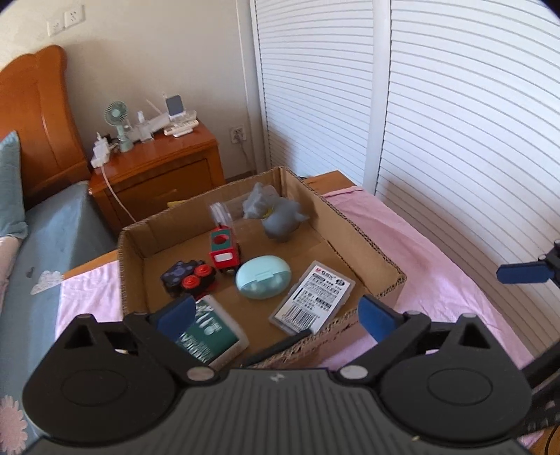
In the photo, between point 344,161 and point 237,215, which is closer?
point 237,215

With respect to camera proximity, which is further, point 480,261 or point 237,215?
point 480,261

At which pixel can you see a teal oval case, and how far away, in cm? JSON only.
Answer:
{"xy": [263, 277], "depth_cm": 26.9}

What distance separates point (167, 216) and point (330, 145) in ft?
2.159

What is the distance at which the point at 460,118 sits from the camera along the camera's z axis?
1.144ft

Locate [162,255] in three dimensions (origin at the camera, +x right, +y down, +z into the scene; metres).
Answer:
(-0.163, 0.029, 0.344)

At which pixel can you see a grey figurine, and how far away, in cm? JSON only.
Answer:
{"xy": [280, 217], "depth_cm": 30.4}

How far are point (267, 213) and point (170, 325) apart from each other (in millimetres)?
210

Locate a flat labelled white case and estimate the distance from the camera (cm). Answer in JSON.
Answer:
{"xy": [312, 298], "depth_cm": 26.1}

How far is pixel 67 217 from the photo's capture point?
1.979 feet

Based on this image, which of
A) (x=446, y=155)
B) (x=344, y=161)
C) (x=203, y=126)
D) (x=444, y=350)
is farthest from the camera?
(x=203, y=126)

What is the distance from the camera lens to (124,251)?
28.1cm

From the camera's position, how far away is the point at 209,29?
841 mm

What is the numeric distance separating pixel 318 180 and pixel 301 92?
21.74 inches

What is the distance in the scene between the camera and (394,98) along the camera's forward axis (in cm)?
47.0

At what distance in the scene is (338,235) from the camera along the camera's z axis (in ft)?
0.959

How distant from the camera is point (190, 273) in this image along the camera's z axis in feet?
0.907

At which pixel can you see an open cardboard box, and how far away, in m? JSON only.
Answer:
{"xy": [364, 242], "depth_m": 0.248}

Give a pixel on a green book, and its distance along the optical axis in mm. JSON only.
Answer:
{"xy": [210, 333], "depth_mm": 209}

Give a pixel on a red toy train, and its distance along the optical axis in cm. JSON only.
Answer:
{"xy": [226, 250], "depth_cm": 27.5}

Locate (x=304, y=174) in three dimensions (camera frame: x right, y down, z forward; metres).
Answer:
(0.114, -0.260, 1.085)

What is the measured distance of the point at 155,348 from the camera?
0.226 feet

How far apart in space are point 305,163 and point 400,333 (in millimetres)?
1019
